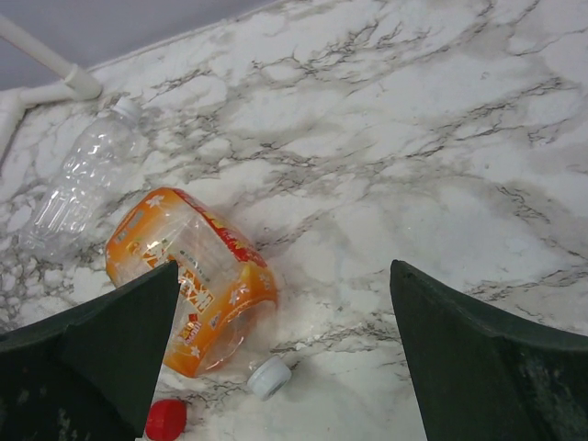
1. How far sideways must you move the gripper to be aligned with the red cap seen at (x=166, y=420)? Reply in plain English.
For the red cap seen at (x=166, y=420): 0.100 m to the left.
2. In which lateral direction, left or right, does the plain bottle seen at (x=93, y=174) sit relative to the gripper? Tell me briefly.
From what I can see, left.
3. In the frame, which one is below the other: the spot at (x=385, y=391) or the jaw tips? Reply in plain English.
The spot at (x=385, y=391) appears below the jaw tips in the frame.
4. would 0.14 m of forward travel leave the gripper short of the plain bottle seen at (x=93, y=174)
Yes.
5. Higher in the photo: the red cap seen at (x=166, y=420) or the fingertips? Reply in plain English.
In the photo, the fingertips appear higher than the red cap seen at (x=166, y=420).
